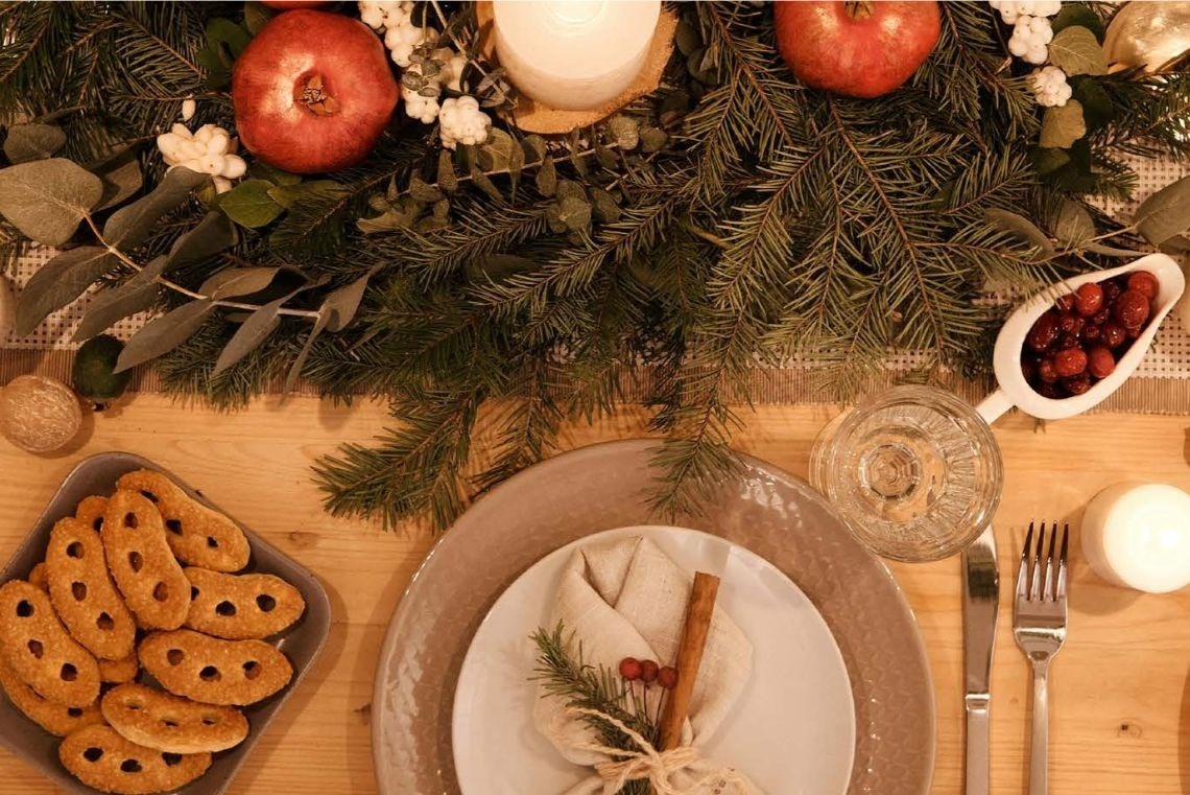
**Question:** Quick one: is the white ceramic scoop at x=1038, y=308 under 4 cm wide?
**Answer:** No

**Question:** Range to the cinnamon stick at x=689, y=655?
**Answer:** Maybe 84.6 cm.

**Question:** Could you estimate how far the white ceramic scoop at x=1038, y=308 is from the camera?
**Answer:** About 83.6 cm.

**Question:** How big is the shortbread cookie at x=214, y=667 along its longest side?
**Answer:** Estimated 8.4 cm.

